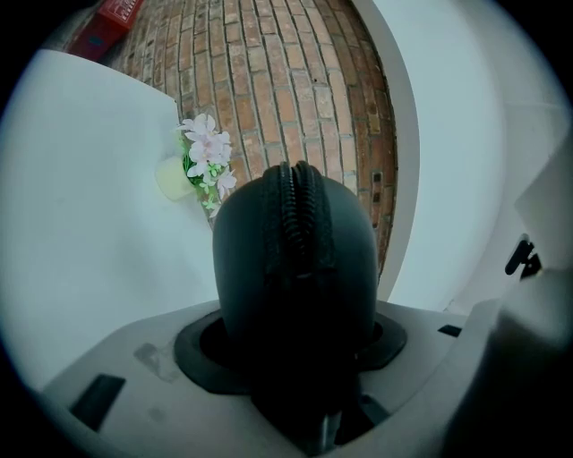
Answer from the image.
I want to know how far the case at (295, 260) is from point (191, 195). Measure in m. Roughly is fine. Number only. 0.42
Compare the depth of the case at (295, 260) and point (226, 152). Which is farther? point (226, 152)
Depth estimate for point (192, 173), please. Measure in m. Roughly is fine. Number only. 0.21
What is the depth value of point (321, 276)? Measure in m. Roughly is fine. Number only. 0.07
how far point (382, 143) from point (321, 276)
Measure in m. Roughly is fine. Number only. 0.54
